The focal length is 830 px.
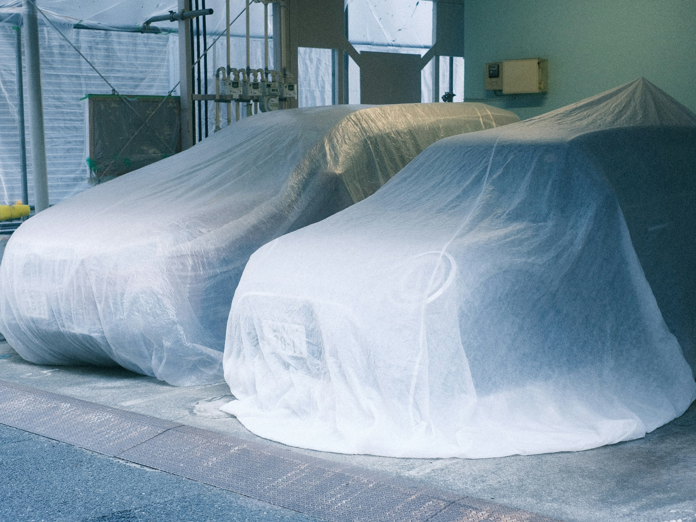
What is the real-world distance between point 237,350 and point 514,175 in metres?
1.60

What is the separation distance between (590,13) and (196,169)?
4.23 meters

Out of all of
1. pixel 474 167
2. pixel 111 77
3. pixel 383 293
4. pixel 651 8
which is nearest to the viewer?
pixel 383 293

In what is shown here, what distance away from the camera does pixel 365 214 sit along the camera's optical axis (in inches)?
168

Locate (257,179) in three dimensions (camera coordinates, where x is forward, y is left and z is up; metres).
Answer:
(5.37, 0.58, 0.53)

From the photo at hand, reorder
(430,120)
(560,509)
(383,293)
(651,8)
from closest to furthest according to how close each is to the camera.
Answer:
(560,509)
(383,293)
(430,120)
(651,8)

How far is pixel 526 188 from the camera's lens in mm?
3952

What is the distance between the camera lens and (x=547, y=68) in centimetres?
816

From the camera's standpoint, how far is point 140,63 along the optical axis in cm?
971

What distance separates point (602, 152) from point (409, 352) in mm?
1580

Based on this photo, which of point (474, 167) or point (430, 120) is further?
point (430, 120)

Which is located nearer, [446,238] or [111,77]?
[446,238]

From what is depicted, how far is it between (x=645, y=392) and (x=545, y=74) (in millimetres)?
5064

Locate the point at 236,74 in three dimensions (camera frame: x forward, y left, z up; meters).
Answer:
(7.84, 1.05, 1.76)

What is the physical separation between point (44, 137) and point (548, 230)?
599 centimetres

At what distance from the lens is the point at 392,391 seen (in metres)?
3.42

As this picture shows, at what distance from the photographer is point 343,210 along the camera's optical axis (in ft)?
16.1

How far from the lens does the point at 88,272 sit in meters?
4.68

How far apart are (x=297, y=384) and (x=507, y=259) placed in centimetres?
109

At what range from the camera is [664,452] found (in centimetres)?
340

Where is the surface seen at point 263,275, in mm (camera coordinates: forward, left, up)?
(3914, 397, -70)

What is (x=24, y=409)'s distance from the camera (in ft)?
14.0
